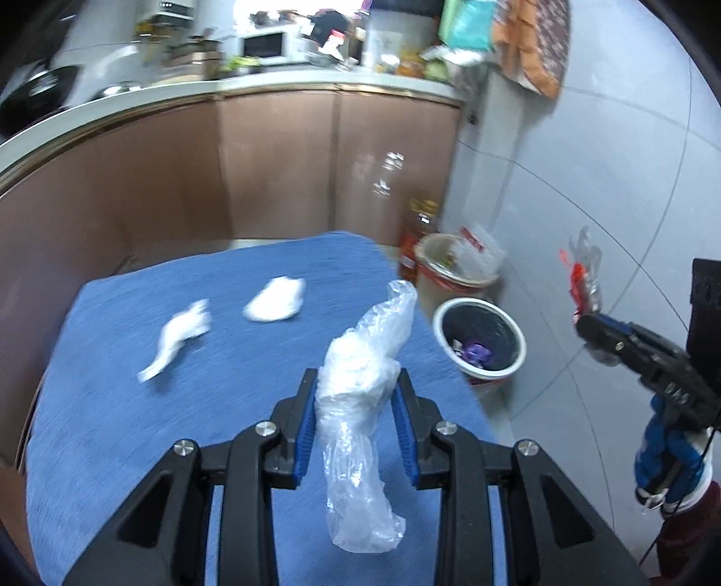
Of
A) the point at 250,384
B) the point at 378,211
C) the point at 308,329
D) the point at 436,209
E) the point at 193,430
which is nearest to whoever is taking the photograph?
the point at 193,430

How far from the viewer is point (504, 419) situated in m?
0.722

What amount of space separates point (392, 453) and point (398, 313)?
0.573 ft

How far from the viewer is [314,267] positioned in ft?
1.346

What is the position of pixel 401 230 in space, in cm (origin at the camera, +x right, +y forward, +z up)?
(19.0, 112.4, 30.9)

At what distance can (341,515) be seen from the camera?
0.084 m

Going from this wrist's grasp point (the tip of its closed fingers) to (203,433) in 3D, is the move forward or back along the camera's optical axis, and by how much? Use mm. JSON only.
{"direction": "forward", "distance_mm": 86}

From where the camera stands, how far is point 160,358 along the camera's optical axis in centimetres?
25.2

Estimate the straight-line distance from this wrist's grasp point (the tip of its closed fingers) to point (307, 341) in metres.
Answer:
0.190

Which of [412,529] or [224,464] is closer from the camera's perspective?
[224,464]

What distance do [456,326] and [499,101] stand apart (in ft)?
2.334

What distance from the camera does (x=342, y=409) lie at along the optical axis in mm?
93

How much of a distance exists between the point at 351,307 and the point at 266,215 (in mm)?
891

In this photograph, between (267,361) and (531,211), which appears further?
(531,211)

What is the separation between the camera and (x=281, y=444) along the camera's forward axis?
0.071 m

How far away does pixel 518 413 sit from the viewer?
2.211 ft

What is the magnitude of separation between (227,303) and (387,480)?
0.942 feet

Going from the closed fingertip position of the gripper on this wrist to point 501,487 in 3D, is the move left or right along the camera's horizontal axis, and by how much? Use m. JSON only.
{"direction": "right", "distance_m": 0.042}

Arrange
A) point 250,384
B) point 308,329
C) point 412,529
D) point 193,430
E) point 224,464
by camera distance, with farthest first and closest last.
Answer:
point 308,329 → point 250,384 → point 193,430 → point 412,529 → point 224,464

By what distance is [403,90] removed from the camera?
0.730 metres

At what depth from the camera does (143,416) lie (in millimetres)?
213

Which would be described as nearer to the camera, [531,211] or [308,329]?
[308,329]

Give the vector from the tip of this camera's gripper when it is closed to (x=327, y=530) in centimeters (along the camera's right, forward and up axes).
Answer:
(-2.3, 3.8, -14.9)

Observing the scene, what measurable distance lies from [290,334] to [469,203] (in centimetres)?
80.3

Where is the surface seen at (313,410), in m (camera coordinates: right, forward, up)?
(-0.015, 0.095, -0.039)

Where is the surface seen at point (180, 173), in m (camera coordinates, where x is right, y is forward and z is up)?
(-0.529, 0.644, 0.394)

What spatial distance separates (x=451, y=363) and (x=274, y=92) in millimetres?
995
